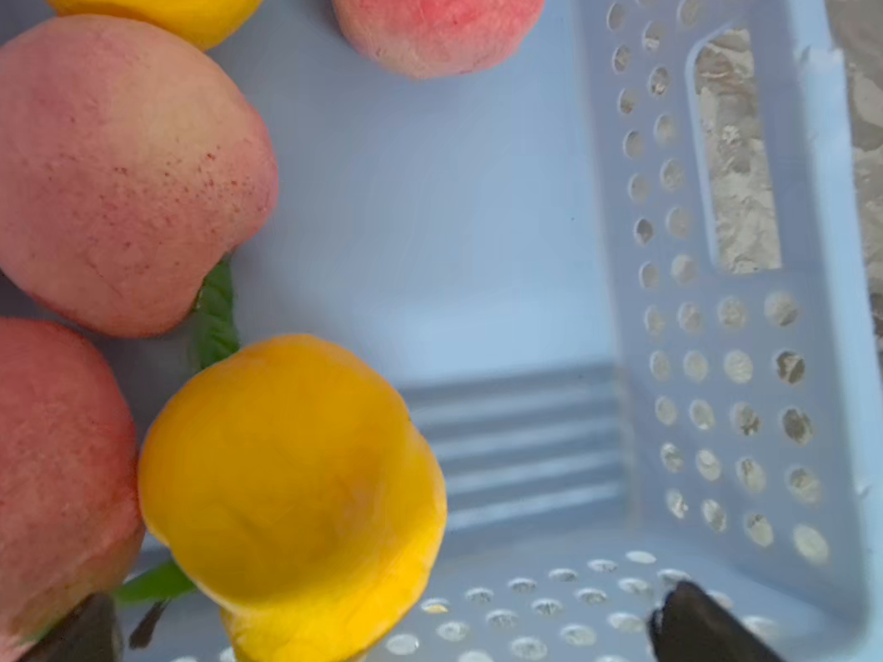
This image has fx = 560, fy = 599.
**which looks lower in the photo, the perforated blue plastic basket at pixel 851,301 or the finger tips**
the finger tips

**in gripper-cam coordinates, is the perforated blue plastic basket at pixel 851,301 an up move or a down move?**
up

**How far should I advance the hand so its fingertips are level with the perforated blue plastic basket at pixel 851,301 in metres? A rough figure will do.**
0.06

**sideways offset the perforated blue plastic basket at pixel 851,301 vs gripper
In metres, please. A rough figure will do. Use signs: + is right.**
0.12

